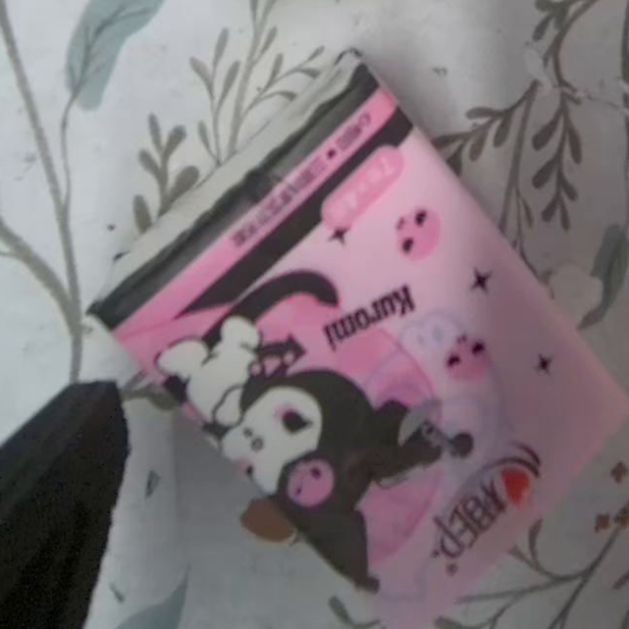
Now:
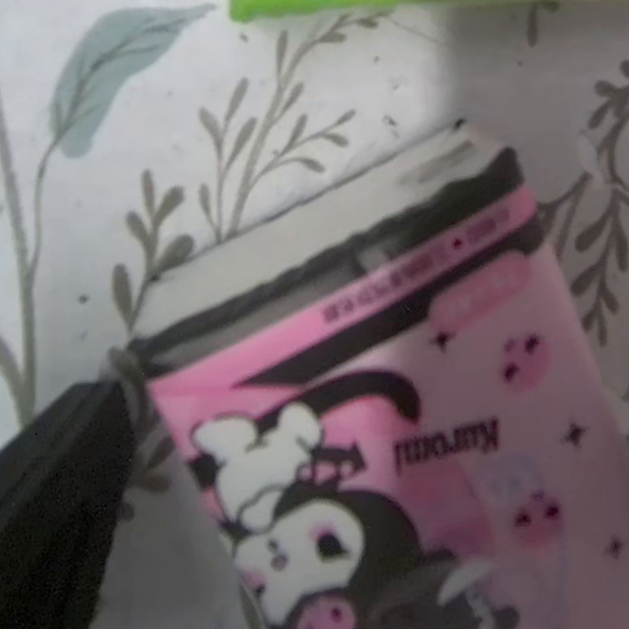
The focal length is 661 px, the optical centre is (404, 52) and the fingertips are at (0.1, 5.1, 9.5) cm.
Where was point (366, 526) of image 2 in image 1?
[319, 398]
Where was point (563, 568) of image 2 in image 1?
[501, 391]
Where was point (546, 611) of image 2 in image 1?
[495, 429]
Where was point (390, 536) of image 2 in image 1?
[341, 401]
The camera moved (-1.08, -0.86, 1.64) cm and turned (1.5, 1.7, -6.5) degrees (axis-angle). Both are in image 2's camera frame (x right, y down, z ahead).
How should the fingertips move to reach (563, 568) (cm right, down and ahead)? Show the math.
Same point in image 1: (501, 391)
Lens distortion: small
Corrected for the turn = (501, 391) rotated by (-1.5, -1.7, 6.5) degrees = (442, 420)
Shift in y = 420 - 568 = -148 px
Pixels from centre = 420 - 52 = 368 px
Depth = (focal length · move down - pixels from centre · move ahead) / shift = (661 · (-0.86) - 368 · 1.64) / (-148) = (-568.46 - 603.52) / (-148) = -1171.98 / (-148) = 7.9 cm
Right of the camera ≈ 1.9 cm
Down from the camera ≈ 5.8 cm
Offset = (right, down, depth) - fingertips = (1.9, 5.8, 7.9) - (0.1, 5.1, 9.5) = (1.8, 0.7, -1.6) cm
Would the fingertips close on that exact spot? yes
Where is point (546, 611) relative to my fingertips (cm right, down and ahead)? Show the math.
Same point in image 1: (495, 429)
Lens distortion: small
Corrected for the turn = (495, 429) rotated by (-1.5, -1.7, 6.5) degrees = (432, 458)
Shift in y = 458 - 611 = -153 px
Pixels from centre = 458 - 52 = 406 px
Depth = (focal length · move down - pixels from centre · move ahead) / shift = (661 · (-0.86) - 406 · 1.64) / (-153) = (-568.46 - 665.84) / (-153) = -1234.3 / (-153) = 8.1 cm
Right of the camera ≈ 1.7 cm
Down from the camera ≈ 6.4 cm
Offset = (right, down, depth) - fingertips = (1.7, 6.4, 8.1) - (0.1, 5.1, 9.5) = (1.6, 1.3, -1.4) cm
Would the fingertips close on that exact spot? yes
